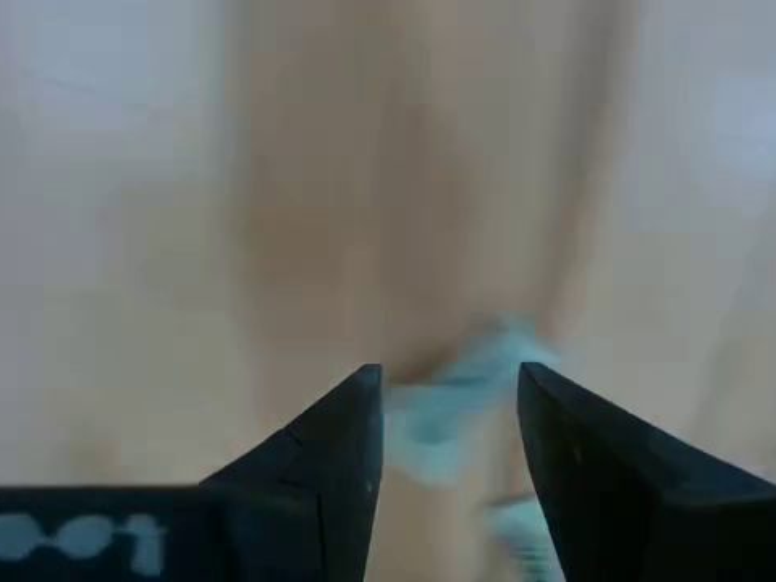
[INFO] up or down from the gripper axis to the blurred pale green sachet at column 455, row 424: down
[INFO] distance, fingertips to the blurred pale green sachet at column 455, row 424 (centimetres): 7.3
